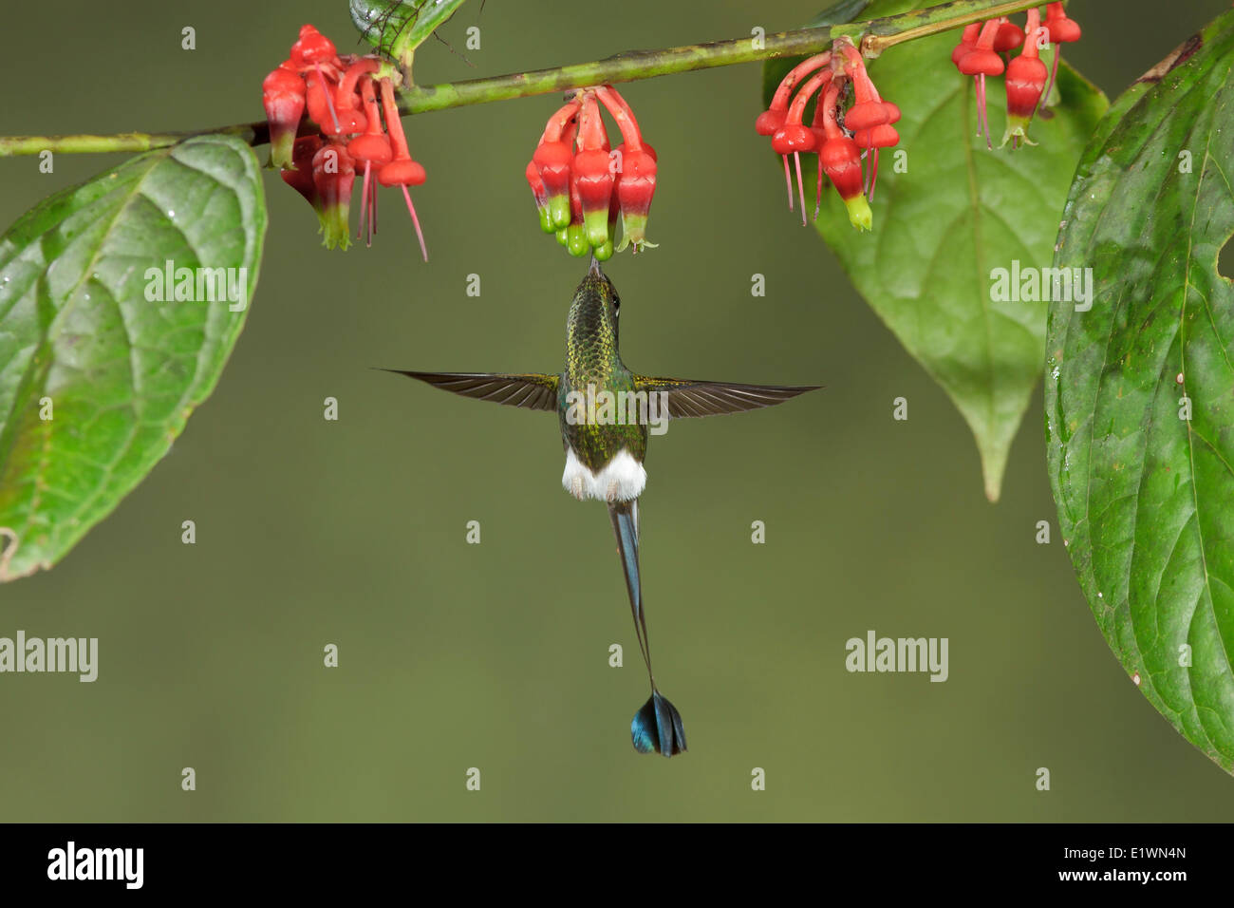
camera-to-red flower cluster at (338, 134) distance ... 0.42 m
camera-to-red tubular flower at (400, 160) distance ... 0.42 m
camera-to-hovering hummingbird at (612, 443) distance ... 0.48 m
